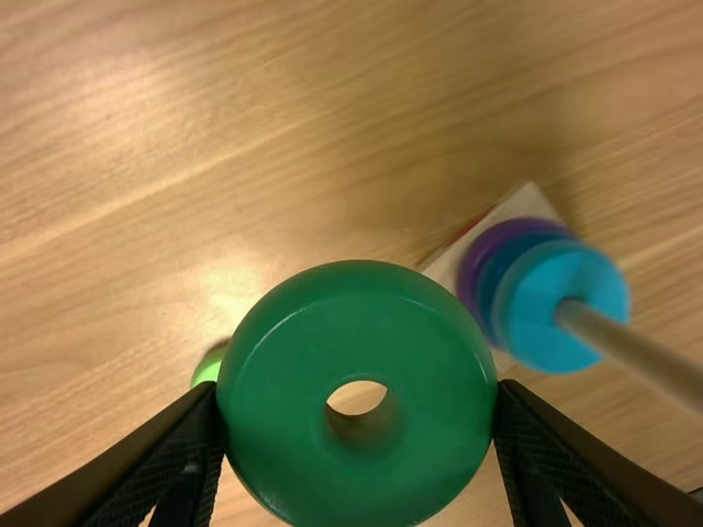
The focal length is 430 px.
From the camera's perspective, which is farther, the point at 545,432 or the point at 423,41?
the point at 423,41

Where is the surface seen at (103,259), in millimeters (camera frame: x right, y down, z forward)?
(-148, -1, 251)

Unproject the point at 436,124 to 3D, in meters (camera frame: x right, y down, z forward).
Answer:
(0.047, -0.080, 0.250)

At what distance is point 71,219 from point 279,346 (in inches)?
9.07

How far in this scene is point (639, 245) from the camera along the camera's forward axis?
27.4cm

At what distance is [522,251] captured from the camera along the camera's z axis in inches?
8.07

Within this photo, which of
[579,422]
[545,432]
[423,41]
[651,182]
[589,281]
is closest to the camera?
[545,432]

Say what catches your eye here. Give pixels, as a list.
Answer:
- dark green ring [358, 462]

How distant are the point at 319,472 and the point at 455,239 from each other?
0.655 ft

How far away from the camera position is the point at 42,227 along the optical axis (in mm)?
245

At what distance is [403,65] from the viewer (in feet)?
0.795

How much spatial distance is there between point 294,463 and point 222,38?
230 mm

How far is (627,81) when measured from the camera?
0.253m

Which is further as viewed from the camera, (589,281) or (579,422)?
(579,422)

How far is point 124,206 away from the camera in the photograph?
0.808 ft

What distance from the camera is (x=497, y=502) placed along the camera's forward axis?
0.994 ft

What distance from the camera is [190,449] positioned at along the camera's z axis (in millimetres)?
65

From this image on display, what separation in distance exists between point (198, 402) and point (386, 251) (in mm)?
195
